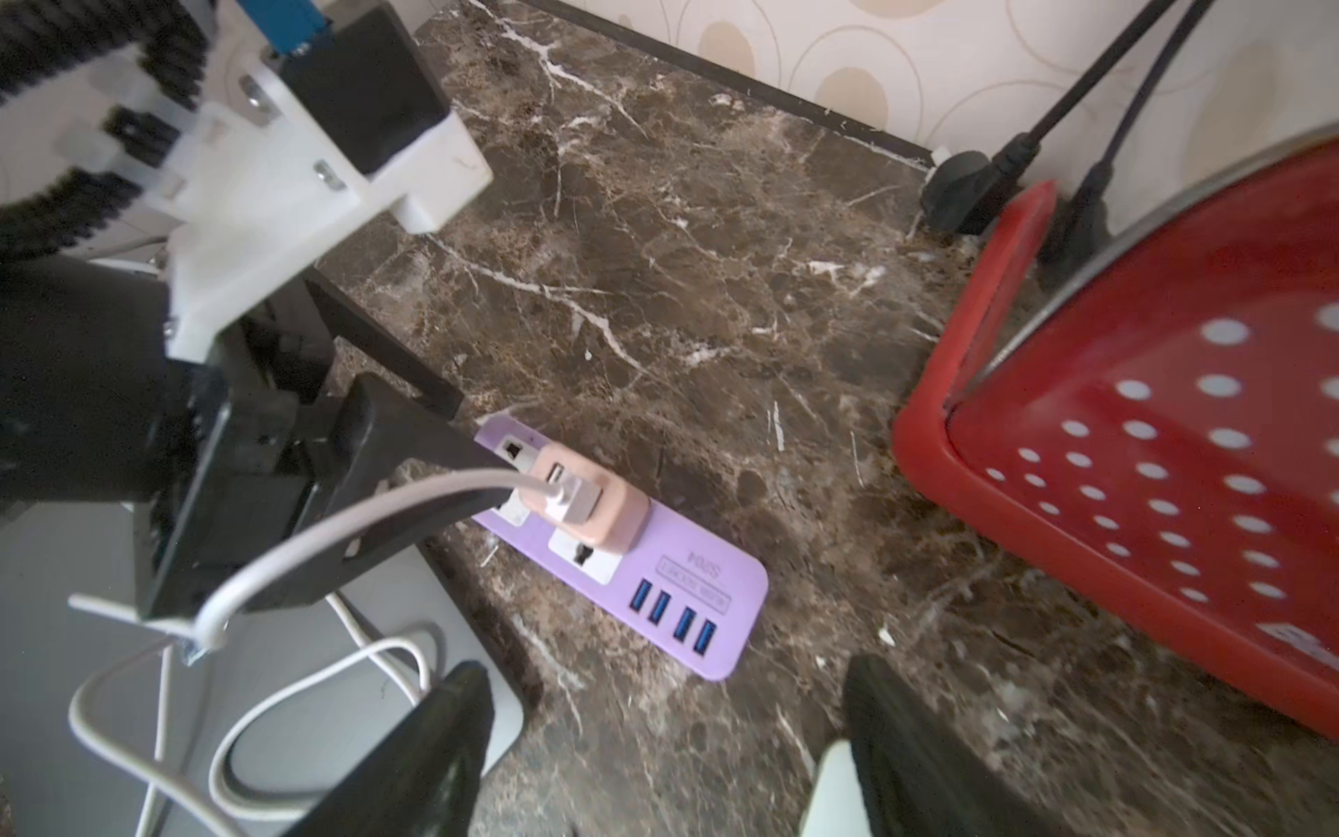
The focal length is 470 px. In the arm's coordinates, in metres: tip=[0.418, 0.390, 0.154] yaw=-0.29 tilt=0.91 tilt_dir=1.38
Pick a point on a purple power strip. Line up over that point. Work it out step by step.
Purple power strip: pixel (681, 568)
Spot straight below the gripper: (701, 666)
Gap right in the image ~ -0.007 m
Gap up in the image ~ 0.035 m
Image right, in the arm's axes = (cos(yaw), sin(yaw)) = (cos(-0.29), sin(-0.29)) = (0.958, -0.286)
Image up, in the arm's axes = (-sin(yaw), cos(yaw)) = (0.286, 0.958)
Move = gap right * image right + gap up * image up = -0.007 * (0.958, -0.286) + 0.035 * (0.286, 0.958) = (0.003, 0.036) m
Target = tip + move = (0.418, 0.390) + (0.003, 0.036) = (0.421, 0.426) m
Length of the move = sqrt(0.003**2 + 0.036**2) = 0.036 m
Lined up before moving (within 0.02 m)? 0.036 >= 0.02, so no
